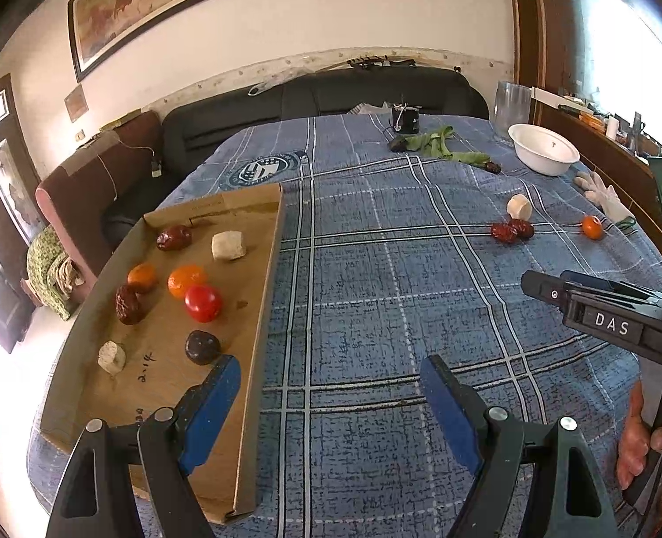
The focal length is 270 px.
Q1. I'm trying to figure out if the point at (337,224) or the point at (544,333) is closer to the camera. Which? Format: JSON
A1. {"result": "point at (544,333)"}

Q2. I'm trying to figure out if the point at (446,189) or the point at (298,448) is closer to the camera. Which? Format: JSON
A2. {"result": "point at (298,448)"}

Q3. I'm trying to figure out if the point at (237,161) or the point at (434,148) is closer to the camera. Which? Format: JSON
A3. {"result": "point at (434,148)"}

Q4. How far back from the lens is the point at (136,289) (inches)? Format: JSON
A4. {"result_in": 8.6}

